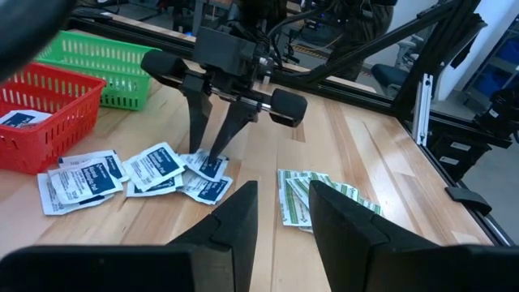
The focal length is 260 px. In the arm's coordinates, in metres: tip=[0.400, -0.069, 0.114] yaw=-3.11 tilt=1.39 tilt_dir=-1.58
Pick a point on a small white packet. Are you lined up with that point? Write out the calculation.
Small white packet: at (54, 208)
Spot straight below the gripper: below the image
Offset right in the image ~ -0.157 m
Offset up in the image ~ 0.071 m
Image right, in the arm's axes = (cos(yaw), sin(yaw)) = (cos(-3.11), sin(-3.11)) = (-1.000, -0.032)
Image up, in the arm's axes = (-sin(yaw), cos(yaw)) = (0.032, -1.000)
Move = offset right * image right + offset up * image up = -0.157 * (-1.000, -0.032) + 0.071 * (0.032, -1.000) = (0.159, -0.066) m
Goal = tip + move = (0.400, -0.069) + (0.159, -0.066) = (0.559, -0.135) m
Distance to move = sqrt(0.159**2 + (-0.066)**2) = 0.172 m
Lined up (within 0.02 m)? 0.172 >= 0.02, so no
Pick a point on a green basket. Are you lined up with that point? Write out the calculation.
Green basket: at (103, 57)
Spot straight below the gripper: below the image
Offset right in the image ~ -0.236 m
Offset up in the image ~ 0.314 m
Image right, in the arm's axes = (cos(yaw), sin(yaw)) = (cos(-3.11), sin(-3.11)) = (-1.000, -0.032)
Image up, in the arm's axes = (-sin(yaw), cos(yaw)) = (0.032, -1.000)
Move = offset right * image right + offset up * image up = -0.236 * (-1.000, -0.032) + 0.314 * (0.032, -1.000) = (0.246, -0.306) m
Goal = tip + move = (0.400, -0.069) + (0.246, -0.306) = (0.646, -0.375) m
Distance to move = sqrt(0.246**2 + (-0.306)**2) = 0.393 m
Lined up (within 0.02 m)? 0.393 >= 0.02, so no
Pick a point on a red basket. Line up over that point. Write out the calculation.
Red basket: at (57, 92)
Spot straight below the gripper: below the image
Offset right in the image ~ -0.228 m
Offset up in the image ~ 0.195 m
Image right, in the arm's axes = (cos(yaw), sin(yaw)) = (cos(-3.11), sin(-3.11)) = (-1.000, -0.032)
Image up, in the arm's axes = (-sin(yaw), cos(yaw)) = (0.032, -1.000)
Move = offset right * image right + offset up * image up = -0.228 * (-1.000, -0.032) + 0.195 * (0.032, -1.000) = (0.234, -0.188) m
Goal = tip + move = (0.400, -0.069) + (0.234, -0.188) = (0.634, -0.257) m
Distance to move = sqrt(0.234**2 + (-0.188)**2) = 0.300 m
Already lined up (within 0.02 m)? 0.300 >= 0.02, so no
